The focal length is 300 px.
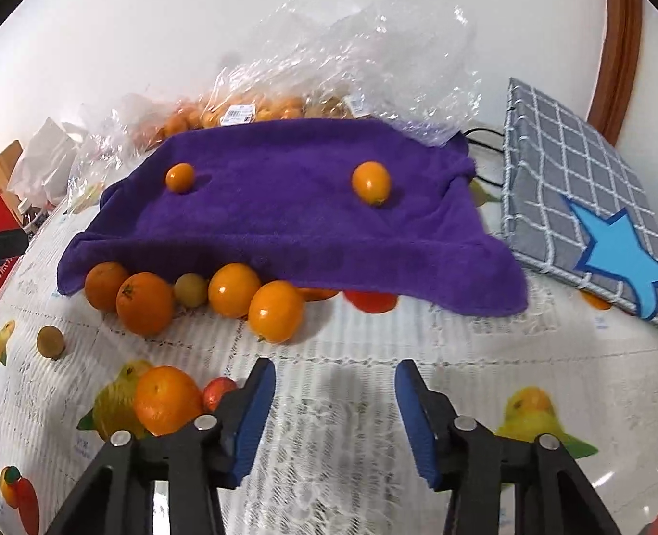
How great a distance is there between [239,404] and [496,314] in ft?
0.536

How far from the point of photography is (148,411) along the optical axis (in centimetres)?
11.5

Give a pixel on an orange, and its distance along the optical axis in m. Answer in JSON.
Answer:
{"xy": [167, 400], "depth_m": 0.120}

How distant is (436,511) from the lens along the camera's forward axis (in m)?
0.099

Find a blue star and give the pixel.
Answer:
(589, 214)

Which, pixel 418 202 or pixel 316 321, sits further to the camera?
pixel 418 202

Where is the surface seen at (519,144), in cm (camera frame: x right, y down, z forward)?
(20.5, -13.8, 25.5)

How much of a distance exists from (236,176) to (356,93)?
17.0 cm

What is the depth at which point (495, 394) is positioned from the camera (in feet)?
0.454

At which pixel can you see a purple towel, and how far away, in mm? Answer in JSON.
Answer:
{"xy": [300, 223], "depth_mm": 232}

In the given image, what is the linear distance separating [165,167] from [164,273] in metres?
0.182

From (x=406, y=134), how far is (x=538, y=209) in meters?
0.154

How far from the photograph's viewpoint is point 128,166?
34.8 cm

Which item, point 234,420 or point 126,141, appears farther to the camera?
point 126,141

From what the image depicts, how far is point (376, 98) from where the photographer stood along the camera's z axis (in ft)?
0.991

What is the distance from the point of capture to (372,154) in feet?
0.995

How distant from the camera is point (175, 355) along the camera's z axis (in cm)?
16.6

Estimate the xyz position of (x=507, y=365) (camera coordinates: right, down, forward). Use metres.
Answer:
(0.108, 0.057, 0.149)

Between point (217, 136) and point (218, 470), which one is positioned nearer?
point (218, 470)

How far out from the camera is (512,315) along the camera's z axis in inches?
6.75
